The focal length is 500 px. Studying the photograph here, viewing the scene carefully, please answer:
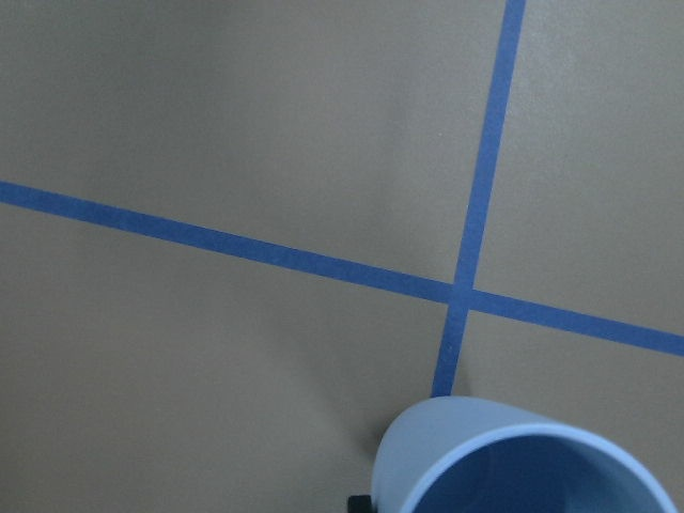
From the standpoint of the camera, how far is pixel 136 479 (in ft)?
0.75

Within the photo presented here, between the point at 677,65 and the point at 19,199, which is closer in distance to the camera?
the point at 19,199

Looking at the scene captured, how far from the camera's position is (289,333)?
237mm

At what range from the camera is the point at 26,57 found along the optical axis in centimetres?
23.6

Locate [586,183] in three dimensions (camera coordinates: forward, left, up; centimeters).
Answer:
(24.8, -12.2, 3.8)

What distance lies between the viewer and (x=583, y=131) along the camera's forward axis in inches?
9.81

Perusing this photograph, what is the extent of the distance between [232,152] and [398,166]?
0.08 m

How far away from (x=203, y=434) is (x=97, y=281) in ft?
0.29

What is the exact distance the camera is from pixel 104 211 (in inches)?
9.24

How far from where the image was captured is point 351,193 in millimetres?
241

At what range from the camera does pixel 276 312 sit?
0.777 feet

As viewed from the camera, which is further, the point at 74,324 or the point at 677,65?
the point at 677,65

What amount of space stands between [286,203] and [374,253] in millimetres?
49

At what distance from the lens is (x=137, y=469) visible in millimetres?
230

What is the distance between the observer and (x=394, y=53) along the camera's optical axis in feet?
0.81

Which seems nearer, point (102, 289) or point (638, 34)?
point (102, 289)

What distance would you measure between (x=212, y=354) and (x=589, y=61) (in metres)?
0.24

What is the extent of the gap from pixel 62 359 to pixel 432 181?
0.637 feet

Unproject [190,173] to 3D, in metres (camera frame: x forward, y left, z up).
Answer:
(0.238, 0.073, 0.041)

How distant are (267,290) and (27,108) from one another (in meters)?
0.14

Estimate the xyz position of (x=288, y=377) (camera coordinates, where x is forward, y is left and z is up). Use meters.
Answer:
(0.236, 0.026, -0.056)
